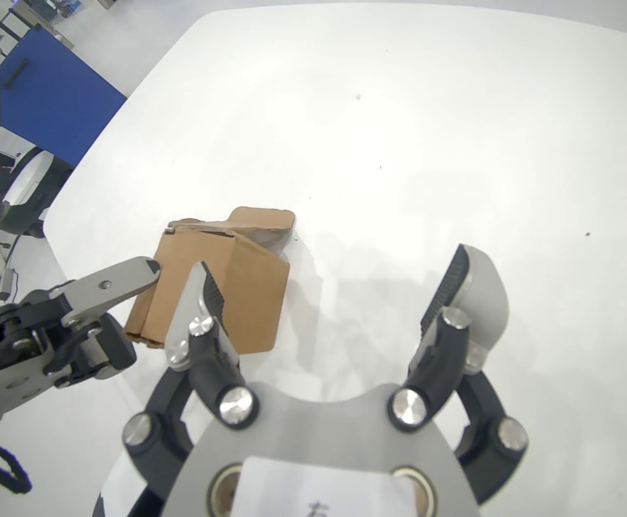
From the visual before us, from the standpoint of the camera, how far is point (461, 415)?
0.16 metres

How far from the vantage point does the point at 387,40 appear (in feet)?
0.98

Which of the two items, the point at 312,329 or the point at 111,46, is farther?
the point at 111,46

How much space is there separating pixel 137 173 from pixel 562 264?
1.753 feet

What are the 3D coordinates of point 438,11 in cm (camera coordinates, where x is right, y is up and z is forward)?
(14.8, 30.6, 29.1)

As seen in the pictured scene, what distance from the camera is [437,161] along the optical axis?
0.732ft

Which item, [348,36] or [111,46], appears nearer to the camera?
[348,36]

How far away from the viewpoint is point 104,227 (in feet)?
1.14

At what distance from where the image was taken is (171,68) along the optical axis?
1.512 ft

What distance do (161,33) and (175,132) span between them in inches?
137.32

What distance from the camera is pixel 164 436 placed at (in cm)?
6.2

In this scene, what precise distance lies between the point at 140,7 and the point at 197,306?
5694 mm

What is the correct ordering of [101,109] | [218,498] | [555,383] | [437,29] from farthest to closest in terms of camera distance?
[101,109] > [437,29] > [555,383] > [218,498]

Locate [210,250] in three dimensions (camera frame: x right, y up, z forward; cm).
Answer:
(-7.4, -0.2, 15.4)

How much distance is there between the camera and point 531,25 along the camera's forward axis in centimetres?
24.4

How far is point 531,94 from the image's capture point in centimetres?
21.8

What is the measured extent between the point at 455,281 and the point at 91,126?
1573 mm

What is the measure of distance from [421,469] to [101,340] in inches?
9.98

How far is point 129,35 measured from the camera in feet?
9.31

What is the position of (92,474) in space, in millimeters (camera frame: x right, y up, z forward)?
(-257, -250, 217)

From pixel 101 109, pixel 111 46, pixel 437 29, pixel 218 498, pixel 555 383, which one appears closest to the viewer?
pixel 218 498

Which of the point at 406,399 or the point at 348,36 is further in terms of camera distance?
the point at 348,36

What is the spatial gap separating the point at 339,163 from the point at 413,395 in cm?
23.4
